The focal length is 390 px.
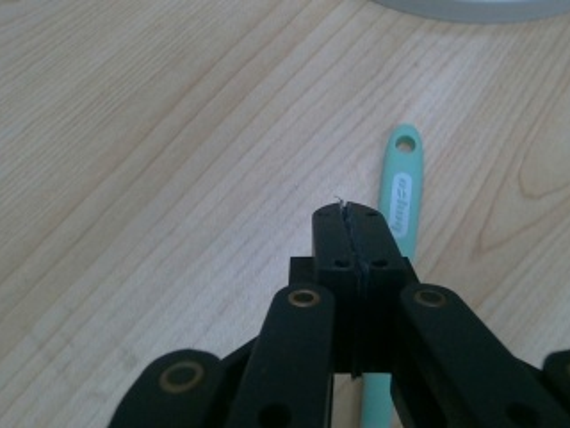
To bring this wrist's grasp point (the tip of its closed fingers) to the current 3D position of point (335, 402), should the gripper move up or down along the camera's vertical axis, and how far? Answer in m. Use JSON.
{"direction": "down", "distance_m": 0.052}

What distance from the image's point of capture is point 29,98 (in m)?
0.174

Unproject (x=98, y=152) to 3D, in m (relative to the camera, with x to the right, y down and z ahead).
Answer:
(-0.077, -0.026, 0.164)

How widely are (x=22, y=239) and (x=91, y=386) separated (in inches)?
2.55

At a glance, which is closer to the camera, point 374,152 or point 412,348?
point 412,348

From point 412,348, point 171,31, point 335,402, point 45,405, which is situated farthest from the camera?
point 171,31

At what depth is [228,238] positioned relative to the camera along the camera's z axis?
0.492 feet

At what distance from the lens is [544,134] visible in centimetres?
14.6

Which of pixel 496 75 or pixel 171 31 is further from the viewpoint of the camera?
pixel 171 31

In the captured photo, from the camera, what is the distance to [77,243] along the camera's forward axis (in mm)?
156

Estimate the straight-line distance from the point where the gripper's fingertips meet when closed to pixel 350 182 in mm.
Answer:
44

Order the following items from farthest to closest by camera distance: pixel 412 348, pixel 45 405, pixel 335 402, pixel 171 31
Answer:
pixel 171 31, pixel 45 405, pixel 335 402, pixel 412 348

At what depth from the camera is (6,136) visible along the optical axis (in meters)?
0.171

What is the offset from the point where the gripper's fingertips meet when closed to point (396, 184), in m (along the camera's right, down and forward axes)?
(0.026, -0.019, 0.029)

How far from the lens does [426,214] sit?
0.144 meters

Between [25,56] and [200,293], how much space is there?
136 mm

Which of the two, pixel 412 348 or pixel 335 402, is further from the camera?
pixel 335 402

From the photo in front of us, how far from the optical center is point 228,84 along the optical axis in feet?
0.543

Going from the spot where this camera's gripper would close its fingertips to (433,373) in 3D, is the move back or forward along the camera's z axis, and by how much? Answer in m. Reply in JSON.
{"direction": "back", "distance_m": 0.055}

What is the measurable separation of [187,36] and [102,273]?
107 mm

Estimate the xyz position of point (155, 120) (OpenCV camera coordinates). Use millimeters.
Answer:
(-54, -39, 165)

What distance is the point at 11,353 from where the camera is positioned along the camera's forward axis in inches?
5.81

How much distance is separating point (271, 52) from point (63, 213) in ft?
0.356

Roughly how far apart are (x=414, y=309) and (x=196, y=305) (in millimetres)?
96

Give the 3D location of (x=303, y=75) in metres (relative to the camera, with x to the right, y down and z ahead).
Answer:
(0.008, -0.058, 0.163)

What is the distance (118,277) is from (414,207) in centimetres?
11.5

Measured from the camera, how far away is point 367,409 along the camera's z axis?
0.113 metres
